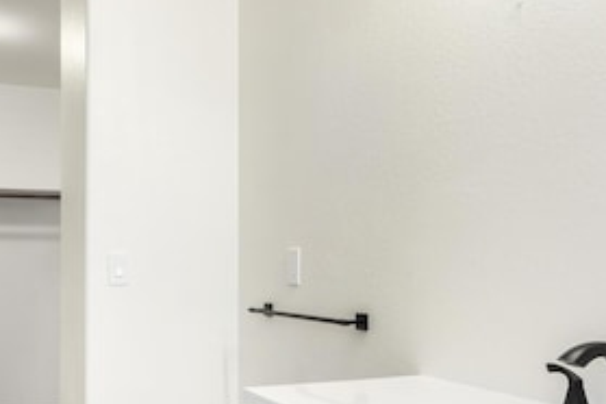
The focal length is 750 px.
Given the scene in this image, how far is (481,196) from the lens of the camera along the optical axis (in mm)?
1681

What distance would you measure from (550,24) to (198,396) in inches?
80.7

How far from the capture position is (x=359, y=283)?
217 centimetres

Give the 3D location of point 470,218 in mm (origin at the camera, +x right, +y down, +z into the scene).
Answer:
(381, 40, 1711)

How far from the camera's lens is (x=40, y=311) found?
5364 millimetres

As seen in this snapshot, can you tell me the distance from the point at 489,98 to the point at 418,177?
12.2 inches

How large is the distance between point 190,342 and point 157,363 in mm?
156

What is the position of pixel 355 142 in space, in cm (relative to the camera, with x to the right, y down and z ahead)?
(15, -17, 222)

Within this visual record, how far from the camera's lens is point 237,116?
123 inches

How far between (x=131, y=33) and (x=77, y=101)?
1.28ft

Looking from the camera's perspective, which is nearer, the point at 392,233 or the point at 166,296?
the point at 392,233

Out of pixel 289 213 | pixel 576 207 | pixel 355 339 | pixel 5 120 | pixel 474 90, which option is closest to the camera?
pixel 576 207

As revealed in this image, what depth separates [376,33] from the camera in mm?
2133

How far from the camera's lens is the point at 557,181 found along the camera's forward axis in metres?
1.48

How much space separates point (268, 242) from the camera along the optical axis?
9.21 ft

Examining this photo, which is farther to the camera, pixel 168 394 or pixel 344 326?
pixel 168 394

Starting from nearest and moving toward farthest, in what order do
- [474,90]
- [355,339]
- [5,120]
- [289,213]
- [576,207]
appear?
1. [576,207]
2. [474,90]
3. [355,339]
4. [289,213]
5. [5,120]

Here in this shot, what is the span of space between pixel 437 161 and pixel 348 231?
481mm

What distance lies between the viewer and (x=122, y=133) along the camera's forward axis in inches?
114

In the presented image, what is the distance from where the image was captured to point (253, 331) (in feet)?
9.55

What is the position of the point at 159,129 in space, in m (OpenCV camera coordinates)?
(-0.56, -0.28, 2.97)

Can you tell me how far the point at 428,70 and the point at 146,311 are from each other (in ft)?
5.12

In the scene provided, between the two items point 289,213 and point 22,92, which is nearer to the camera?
point 289,213
